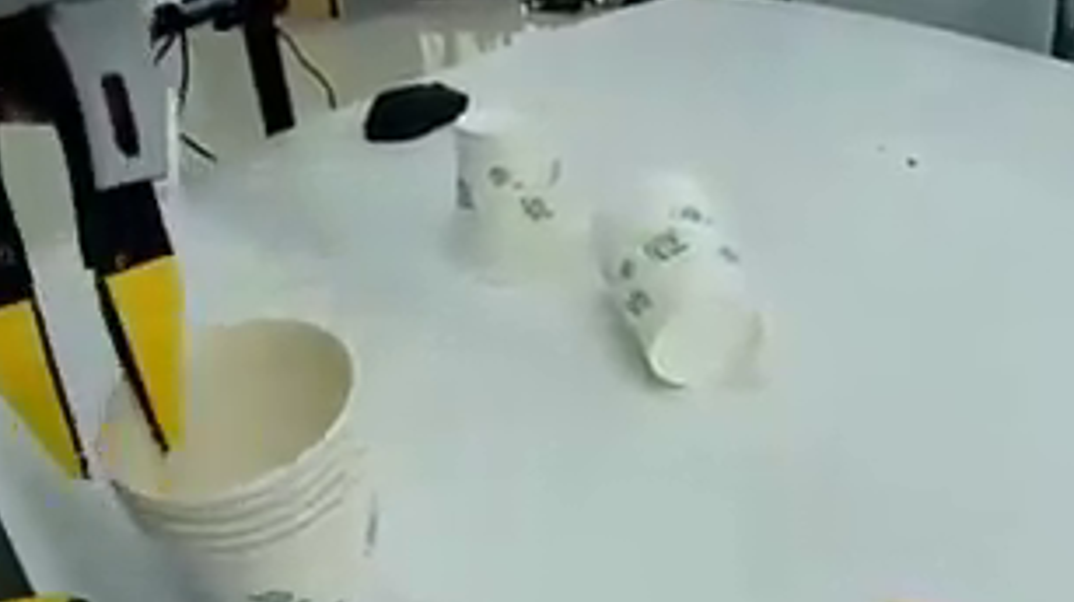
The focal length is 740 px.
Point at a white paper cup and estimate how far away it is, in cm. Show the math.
Pixel: (516, 215)
Opposite edges: (516, 117), (516, 278)
Apparent span = 278 - 117 = 161 px
Actual span: about 8.9 cm
Depth = focal length * actual span / apparent span = 740 * 8.9 / 161 = 40.9 cm
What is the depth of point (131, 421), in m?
0.185
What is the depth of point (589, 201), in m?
0.493
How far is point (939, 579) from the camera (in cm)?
20.9
